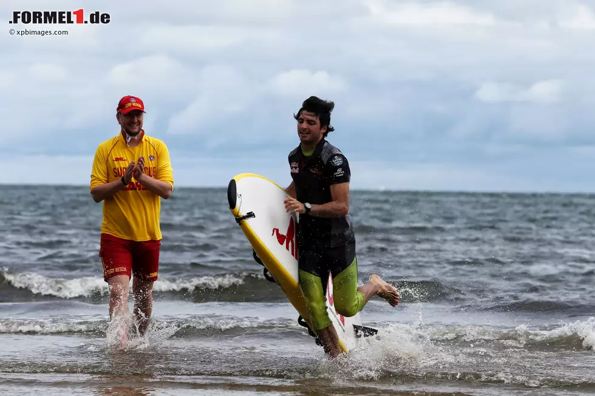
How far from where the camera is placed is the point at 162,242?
3612 cm

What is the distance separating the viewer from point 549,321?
1819 centimetres

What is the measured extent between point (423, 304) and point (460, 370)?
8528 mm

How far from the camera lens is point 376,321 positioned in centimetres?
1795

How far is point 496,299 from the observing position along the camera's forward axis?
21.1 meters

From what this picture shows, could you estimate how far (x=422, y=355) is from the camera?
12945 millimetres

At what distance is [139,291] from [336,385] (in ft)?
10.0

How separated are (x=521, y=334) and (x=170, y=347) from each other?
4158mm

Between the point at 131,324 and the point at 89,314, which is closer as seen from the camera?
the point at 131,324

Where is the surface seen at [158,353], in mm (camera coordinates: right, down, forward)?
(-1342, 1503, 13383)

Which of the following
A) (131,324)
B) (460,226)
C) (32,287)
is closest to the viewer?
(131,324)

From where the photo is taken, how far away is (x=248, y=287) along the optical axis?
23859mm

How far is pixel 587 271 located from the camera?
27187 millimetres

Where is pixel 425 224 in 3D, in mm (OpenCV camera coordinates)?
(4812, 983, 52312)

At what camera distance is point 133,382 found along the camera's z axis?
10.8 metres

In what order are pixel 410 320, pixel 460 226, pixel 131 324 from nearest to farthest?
pixel 131 324 → pixel 410 320 → pixel 460 226

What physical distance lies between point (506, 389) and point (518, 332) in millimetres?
5307

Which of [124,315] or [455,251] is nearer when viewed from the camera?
[124,315]

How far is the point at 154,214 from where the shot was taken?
41.9ft

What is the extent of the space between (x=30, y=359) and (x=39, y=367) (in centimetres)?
74

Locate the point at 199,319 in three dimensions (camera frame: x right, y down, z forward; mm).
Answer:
(-1245, 1549, 17641)

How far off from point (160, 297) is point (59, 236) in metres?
18.6

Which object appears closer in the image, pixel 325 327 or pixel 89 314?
pixel 325 327
